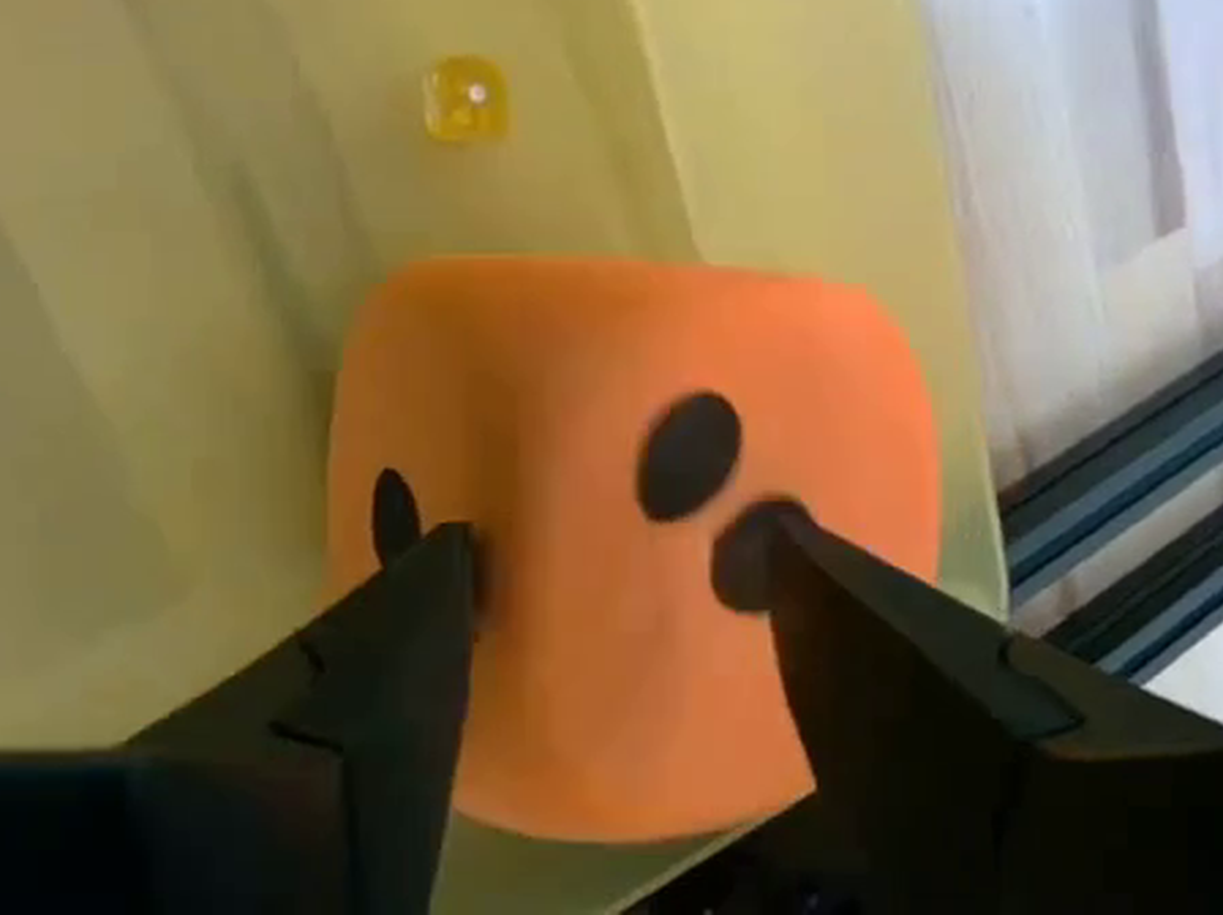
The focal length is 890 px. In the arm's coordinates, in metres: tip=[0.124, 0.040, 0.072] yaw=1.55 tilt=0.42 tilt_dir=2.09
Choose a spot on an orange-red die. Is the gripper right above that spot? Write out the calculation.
Orange-red die: pixel (627, 524)
Where the gripper would land: (643, 570)
Error right in the image ≈ -0.003 m
Error up in the image ≈ 0.007 m
Image right, in the arm's axes = (cos(yaw), sin(yaw)) = (cos(1.55), sin(1.55)) = (0.021, 1.000)
Image up, in the arm's axes = (-sin(yaw), cos(yaw)) = (-1.000, 0.021)
Move = error right · image right + error up · image up = -0.003 · (0.021, 1.000) + 0.007 · (-1.000, 0.021) = (-0.007, -0.003) m
Target = tip + move = (0.124, 0.040) + (-0.007, -0.003) = (0.117, 0.037) m
Distance to move = √((-0.007)² + (-0.003)²) = 0.008 m
Lined up (within 0.02 m)? 0.008 < 0.02, so yes
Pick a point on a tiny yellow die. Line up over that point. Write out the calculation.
Tiny yellow die: pixel (467, 99)
Where the gripper would land: (643, 570)
Error right in the image ≈ 0.002 m
Error up in the image ≈ 0.071 m
Image right, in the arm's axes = (cos(yaw), sin(yaw)) = (cos(1.55), sin(1.55)) = (0.021, 1.000)
Image up, in the arm's axes = (-sin(yaw), cos(yaw)) = (-1.000, 0.021)
Move = error right · image right + error up · image up = 0.002 · (0.021, 1.000) + 0.071 · (-1.000, 0.021) = (-0.071, 0.003) m
Target = tip + move = (0.124, 0.040) + (-0.071, 0.003) = (0.053, 0.043) m
Distance to move = √((-0.071)² + 0.003²) = 0.071 m
Already lined up (within 0.02 m)? 0.071 ≥ 0.02, so no
